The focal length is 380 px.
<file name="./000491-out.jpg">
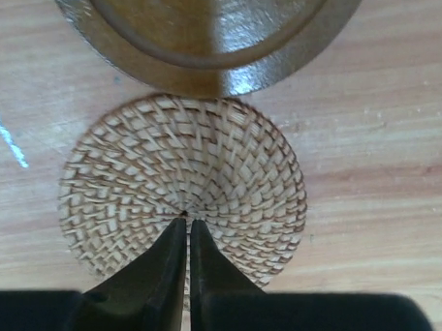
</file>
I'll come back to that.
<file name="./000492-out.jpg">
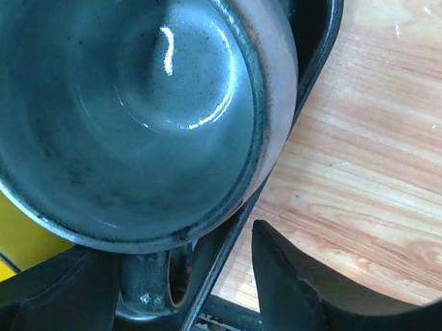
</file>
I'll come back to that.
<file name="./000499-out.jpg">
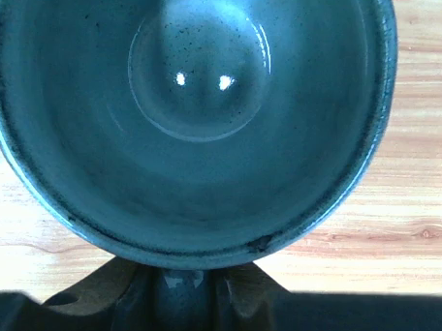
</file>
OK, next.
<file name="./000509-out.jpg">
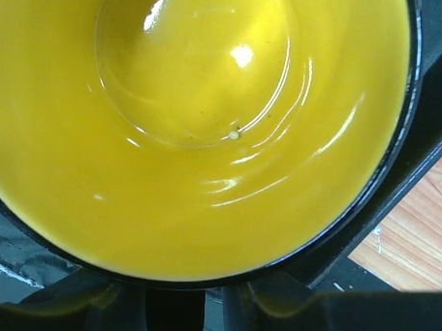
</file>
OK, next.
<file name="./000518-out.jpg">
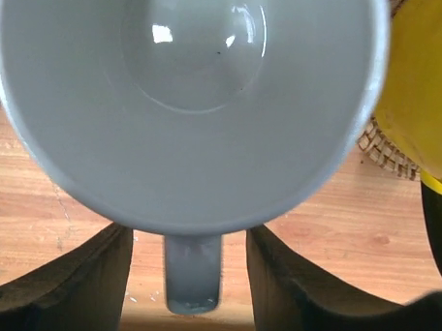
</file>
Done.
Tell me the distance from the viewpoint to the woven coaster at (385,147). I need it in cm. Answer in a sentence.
The camera is separated from the woven coaster at (385,147) by 18.0 cm.
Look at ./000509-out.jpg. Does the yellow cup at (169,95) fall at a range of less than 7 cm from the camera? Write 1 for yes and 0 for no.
0
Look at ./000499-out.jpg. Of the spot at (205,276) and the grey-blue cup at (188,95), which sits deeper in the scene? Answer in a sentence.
As for the spot at (205,276) and the grey-blue cup at (188,95), the farther away is the grey-blue cup at (188,95).
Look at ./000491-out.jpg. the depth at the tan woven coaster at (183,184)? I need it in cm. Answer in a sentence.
The tan woven coaster at (183,184) has a depth from the camera of 15.6 cm.
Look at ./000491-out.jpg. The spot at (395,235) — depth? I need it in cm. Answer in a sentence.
The depth at the spot at (395,235) is 18.0 cm.
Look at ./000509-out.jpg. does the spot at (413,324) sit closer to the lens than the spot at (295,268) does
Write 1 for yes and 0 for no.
1
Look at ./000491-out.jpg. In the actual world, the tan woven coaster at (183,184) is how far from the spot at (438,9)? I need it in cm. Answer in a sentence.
The 3D distance between the tan woven coaster at (183,184) and the spot at (438,9) comes to 11.6 cm.
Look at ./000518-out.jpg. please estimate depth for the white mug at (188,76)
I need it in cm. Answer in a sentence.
Seen from the camera, the white mug at (188,76) lies at a depth of 15.2 cm.
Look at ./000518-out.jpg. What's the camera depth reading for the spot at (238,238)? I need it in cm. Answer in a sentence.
Seen from the camera, the spot at (238,238) lies at a depth of 19.8 cm.
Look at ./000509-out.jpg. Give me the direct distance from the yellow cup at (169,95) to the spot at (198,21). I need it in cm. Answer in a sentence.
The vector from the yellow cup at (169,95) to the spot at (198,21) has a length of 2.6 cm.
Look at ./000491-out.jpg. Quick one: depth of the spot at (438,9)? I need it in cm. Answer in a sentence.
Along the camera's viewing axis, the spot at (438,9) is 14.1 cm out.
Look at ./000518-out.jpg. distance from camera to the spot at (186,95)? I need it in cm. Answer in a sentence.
The estimated depth of the spot at (186,95) from the camera is 15.3 cm.
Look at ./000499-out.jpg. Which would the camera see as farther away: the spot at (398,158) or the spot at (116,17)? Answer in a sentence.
Comparing the spot at (116,17) and the spot at (398,158), the more distant object is the spot at (398,158).
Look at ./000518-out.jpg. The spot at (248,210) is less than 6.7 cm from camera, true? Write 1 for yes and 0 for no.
0
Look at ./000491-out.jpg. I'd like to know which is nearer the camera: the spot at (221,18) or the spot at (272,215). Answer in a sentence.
The spot at (221,18) and the spot at (272,215) differ in depth, and the closer of them is the spot at (221,18).
